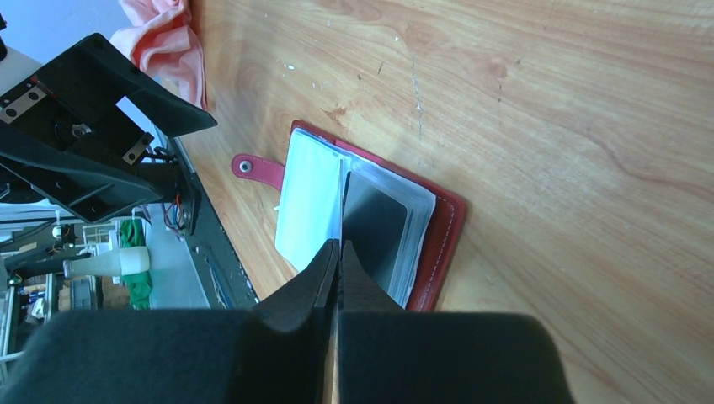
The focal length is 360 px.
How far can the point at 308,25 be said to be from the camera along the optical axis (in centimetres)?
25.4

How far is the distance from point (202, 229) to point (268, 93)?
256 millimetres

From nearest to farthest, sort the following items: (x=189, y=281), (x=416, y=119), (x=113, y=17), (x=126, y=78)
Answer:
(x=416, y=119) < (x=126, y=78) < (x=189, y=281) < (x=113, y=17)

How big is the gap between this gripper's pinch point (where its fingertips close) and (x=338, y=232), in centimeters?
6.5

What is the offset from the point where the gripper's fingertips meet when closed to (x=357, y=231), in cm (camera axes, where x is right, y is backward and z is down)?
(0.8, -4.1, -0.3)

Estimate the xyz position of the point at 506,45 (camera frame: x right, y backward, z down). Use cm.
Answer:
(5.8, -13.8, -5.9)

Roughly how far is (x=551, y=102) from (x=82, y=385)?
0.465 ft

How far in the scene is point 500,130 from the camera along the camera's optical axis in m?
0.142

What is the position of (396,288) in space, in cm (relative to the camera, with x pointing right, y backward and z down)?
(2.0, -17.0, 4.1)

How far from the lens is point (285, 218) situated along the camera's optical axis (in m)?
0.269

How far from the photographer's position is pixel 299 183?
249 mm

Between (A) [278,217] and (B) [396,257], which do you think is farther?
(A) [278,217]

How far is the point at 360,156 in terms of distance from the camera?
0.205 m

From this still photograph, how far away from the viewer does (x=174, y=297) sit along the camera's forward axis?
2.165 feet

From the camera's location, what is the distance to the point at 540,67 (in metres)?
0.128

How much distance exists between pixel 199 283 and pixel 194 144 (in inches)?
7.79

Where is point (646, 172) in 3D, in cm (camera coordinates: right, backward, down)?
(8.6, -10.5, -0.8)

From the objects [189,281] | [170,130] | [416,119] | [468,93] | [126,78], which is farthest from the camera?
[189,281]

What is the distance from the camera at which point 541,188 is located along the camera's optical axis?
0.130 m

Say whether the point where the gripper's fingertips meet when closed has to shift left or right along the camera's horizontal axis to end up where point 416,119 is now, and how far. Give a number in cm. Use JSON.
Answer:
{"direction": "right", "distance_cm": 3.6}

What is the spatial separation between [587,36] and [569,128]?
1.15 inches

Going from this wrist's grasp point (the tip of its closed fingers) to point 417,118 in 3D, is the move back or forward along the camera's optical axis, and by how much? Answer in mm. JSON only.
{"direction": "forward", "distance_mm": 27}

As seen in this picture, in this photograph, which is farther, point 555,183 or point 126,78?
point 126,78

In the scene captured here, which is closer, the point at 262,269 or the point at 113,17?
the point at 262,269

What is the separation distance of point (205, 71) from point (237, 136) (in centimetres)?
14.5

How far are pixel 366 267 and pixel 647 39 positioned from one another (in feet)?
0.452

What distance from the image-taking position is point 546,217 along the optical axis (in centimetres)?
12.9
